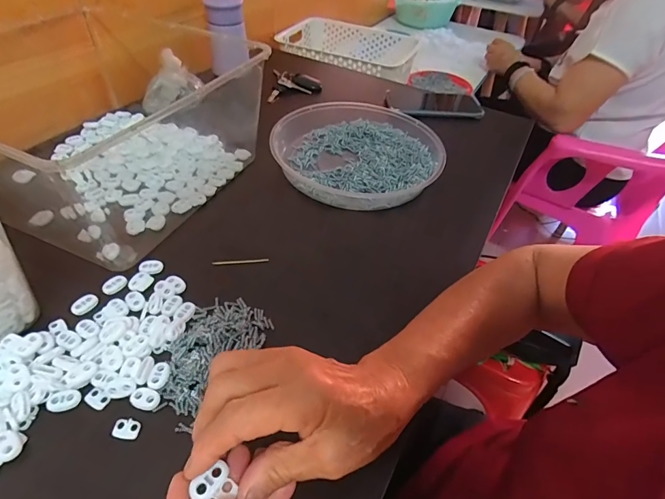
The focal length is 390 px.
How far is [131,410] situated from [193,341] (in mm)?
68

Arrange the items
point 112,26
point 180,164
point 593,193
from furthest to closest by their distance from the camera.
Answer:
point 593,193, point 112,26, point 180,164

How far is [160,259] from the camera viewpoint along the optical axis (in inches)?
16.04

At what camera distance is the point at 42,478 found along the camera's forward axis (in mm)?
262

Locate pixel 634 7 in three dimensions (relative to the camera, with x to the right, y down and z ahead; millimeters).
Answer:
(667, -535, 856)

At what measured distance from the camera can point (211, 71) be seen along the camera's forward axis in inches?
30.02

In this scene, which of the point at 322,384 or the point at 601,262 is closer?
the point at 322,384

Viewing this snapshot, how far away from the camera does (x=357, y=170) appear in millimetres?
525

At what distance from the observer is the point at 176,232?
0.443 m

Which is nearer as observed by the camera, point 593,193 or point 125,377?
point 125,377

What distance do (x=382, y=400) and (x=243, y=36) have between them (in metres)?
0.716

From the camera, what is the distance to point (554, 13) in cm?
177.9

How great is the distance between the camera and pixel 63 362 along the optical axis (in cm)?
31.4

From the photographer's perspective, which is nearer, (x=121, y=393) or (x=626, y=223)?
(x=121, y=393)

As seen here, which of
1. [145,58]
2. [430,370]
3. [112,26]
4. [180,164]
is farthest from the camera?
[145,58]

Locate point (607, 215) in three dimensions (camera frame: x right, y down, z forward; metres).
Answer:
(0.799, -0.098, 1.128)

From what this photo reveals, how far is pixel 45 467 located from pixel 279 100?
0.603 metres

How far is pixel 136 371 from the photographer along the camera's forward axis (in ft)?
1.024

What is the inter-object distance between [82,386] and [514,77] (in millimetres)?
1172

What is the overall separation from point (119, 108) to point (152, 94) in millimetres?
57

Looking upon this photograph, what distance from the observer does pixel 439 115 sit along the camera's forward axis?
2.196 feet

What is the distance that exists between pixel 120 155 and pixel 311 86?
373mm

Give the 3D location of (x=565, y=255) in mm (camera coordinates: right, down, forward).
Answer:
(195, 5, 323)
